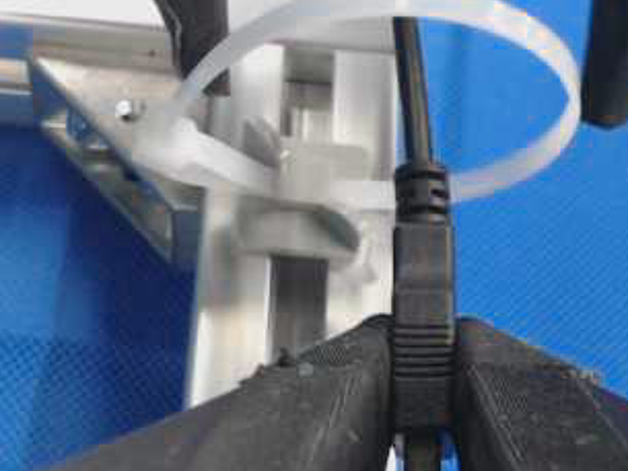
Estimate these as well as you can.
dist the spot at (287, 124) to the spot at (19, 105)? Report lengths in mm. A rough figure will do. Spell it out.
forty-eight millimetres
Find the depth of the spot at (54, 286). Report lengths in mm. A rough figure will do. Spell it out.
two hundred fifteen millimetres
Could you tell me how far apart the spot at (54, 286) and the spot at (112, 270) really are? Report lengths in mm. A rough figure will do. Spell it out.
ten millimetres
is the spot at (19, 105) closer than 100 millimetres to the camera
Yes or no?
no
